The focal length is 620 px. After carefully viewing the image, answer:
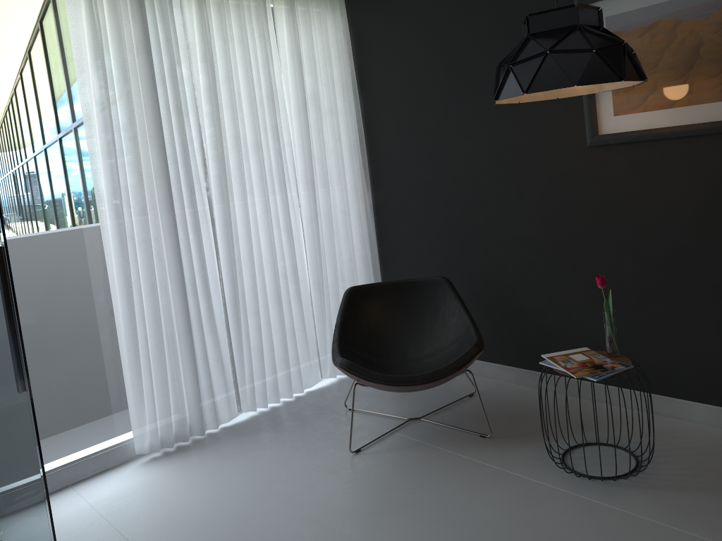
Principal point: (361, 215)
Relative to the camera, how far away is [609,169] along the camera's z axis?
3038mm

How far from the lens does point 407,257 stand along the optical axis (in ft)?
13.6

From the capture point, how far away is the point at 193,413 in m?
3.40

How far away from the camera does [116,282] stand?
3158 mm

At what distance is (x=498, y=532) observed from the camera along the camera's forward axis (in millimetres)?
2262

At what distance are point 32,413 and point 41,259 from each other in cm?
136

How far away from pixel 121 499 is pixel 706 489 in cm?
246

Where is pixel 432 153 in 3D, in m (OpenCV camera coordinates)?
(0.44, -0.38, 3.85)

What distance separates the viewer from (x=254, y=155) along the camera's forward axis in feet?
12.1

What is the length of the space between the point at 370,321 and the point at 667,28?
2.08 meters

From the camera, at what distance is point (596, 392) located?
3256 mm

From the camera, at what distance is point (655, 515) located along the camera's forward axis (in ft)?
7.37

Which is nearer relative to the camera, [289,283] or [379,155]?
[289,283]

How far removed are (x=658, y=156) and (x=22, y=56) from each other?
3018 mm

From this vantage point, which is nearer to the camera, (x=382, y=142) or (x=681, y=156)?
(x=681, y=156)

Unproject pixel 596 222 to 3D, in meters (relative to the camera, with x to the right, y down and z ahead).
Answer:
(1.18, 0.04, 3.13)

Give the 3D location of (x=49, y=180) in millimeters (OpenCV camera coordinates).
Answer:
(-1519, -167, 3039)

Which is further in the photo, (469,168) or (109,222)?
(469,168)

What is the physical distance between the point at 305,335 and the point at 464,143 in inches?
60.2

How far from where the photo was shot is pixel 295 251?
3.89 meters

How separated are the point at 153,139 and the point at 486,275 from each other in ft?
6.64

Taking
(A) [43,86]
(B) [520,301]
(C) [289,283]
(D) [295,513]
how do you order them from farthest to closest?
1. (C) [289,283]
2. (B) [520,301]
3. (A) [43,86]
4. (D) [295,513]

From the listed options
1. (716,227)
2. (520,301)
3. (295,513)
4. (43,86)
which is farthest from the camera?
(520,301)
